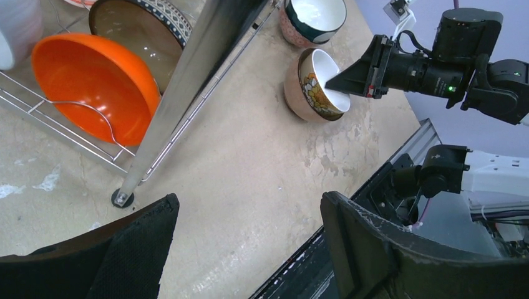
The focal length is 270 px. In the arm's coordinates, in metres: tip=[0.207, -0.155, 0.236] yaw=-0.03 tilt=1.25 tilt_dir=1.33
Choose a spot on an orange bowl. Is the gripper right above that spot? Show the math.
Orange bowl: pixel (90, 73)
Where the gripper would land: (164, 226)
Gap right in the picture ≈ -0.103 m
Gap up in the picture ≈ 0.122 m
Picture right, in the arm's axes = (cos(yaw), sin(yaw)) = (cos(-0.03), sin(-0.03)) = (1.000, -0.030)
Picture up, in the arm's axes = (-sin(yaw), cos(yaw)) = (0.030, 1.000)
Move = gap right · picture right + gap up · picture up = -0.103 · (1.000, -0.030) + 0.122 · (0.030, 1.000) = (-0.099, 0.125) m
New position = tip + move = (0.207, -0.155) + (-0.099, 0.125) = (0.108, -0.030) m
Length of the move = √((-0.099)² + 0.125²) = 0.159 m
Lined up (within 0.02 m)? 0.159 ≥ 0.02, so no
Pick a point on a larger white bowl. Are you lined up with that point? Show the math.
Larger white bowl: pixel (20, 43)
Where the gripper would land: (164, 226)
Gap right in the picture ≈ -0.151 m
Gap up in the picture ≈ 0.128 m
Picture right, in the arm's axes = (cos(yaw), sin(yaw)) = (cos(-0.03), sin(-0.03)) = (1.000, -0.030)
Picture up, in the arm's axes = (-sin(yaw), cos(yaw)) = (0.030, 1.000)
Move = gap right · picture right + gap up · picture up = -0.151 · (1.000, -0.030) + 0.128 · (0.030, 1.000) = (-0.147, 0.133) m
New position = tip + move = (0.207, -0.155) + (-0.147, 0.133) = (0.060, -0.022) m
Length of the move = √((-0.147)² + 0.133²) = 0.198 m
Lined up (within 0.02 m)? 0.198 ≥ 0.02, so no
